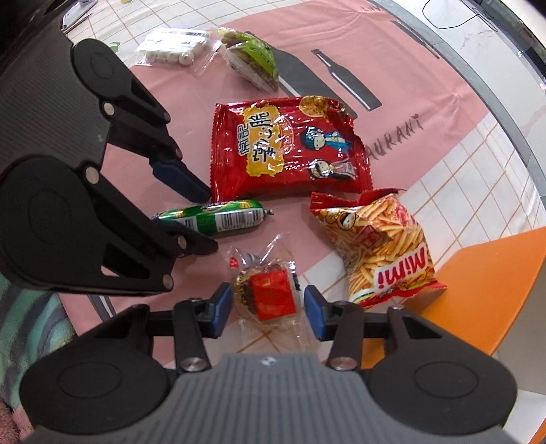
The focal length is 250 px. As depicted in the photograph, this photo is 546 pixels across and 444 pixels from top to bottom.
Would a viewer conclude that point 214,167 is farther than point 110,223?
Yes

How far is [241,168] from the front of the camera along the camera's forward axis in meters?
0.187

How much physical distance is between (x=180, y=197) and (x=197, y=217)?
3.3 centimetres

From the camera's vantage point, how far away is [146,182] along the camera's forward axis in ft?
0.646

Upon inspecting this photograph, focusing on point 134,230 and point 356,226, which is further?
point 356,226

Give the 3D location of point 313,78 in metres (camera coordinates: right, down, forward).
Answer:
(0.046, -0.160, 0.232)

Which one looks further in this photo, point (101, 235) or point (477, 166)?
point (477, 166)

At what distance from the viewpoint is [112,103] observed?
0.347ft

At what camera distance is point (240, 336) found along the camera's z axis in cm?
18.0

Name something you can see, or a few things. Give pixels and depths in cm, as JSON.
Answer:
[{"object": "red label", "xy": [273, 297], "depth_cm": 14.2}, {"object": "sausage", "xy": [218, 218], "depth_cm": 17.9}]

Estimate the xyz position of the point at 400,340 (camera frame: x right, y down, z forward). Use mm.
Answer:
(38, 32, 62)

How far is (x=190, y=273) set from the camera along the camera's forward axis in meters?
0.186

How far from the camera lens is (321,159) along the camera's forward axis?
0.598ft

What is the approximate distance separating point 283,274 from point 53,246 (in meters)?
0.115

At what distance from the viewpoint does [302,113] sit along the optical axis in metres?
0.188

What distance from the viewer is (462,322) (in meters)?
0.105

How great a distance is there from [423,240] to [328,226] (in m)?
0.068

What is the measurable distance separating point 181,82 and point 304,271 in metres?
0.221
